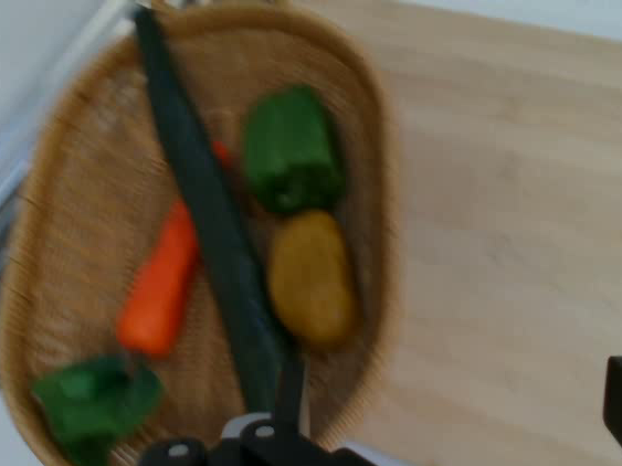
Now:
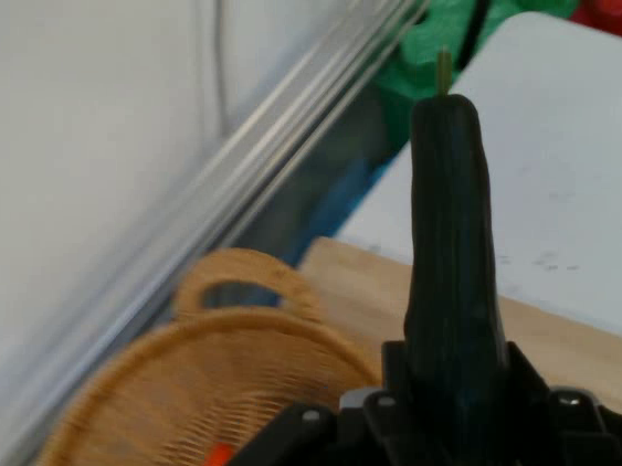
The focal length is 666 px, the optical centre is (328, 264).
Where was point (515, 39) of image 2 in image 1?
out of view
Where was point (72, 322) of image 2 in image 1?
[36, 87]
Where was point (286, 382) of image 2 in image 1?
[255, 91]
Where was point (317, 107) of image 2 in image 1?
out of view
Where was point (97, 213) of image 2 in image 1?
out of view
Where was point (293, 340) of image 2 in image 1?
[261, 38]
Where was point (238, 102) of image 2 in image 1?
out of view
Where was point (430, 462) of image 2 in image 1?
on the gripper
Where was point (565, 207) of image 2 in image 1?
out of view
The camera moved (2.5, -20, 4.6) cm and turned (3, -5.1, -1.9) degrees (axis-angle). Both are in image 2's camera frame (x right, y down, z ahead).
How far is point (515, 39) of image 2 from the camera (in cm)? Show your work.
Same point in image 1: out of view, so can't triangulate
Estimated depth ≈ 66.7 cm
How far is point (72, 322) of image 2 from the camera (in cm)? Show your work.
Same point in image 1: (36, 87)
Lens distortion: small
Corrected for the turn = (36, 87) rotated by (-3, 5.1, 1.9) degrees = (112, 121)
Parallax in y = 121 - 322 = -201 px
Pixels from centre = 121 - 264 = -143 px
Depth = (focal length · move down - pixels from centre · move ahead) / parallax = (666 · (-20) - (-143) · 4.6) / (-201) = (-13320 - (-657.8)) / (-201) = -12662.2 / (-201) = 63.0 cm
